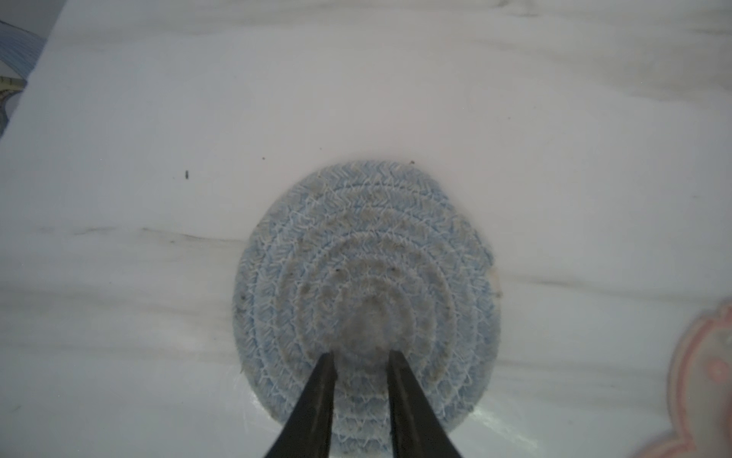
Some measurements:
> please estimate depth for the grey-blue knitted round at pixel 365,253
The grey-blue knitted round at pixel 365,253 sits about 10.0 cm away.
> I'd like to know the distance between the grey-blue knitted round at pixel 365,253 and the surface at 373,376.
Close to 4.6 cm.
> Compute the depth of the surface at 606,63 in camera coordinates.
Its depth is about 9.7 cm.
